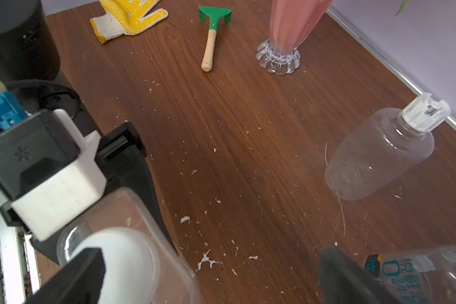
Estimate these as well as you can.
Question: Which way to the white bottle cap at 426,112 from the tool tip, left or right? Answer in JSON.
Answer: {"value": "right"}

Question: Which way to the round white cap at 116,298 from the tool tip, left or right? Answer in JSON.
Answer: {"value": "left"}

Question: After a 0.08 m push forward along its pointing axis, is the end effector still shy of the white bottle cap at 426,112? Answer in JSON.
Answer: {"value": true}

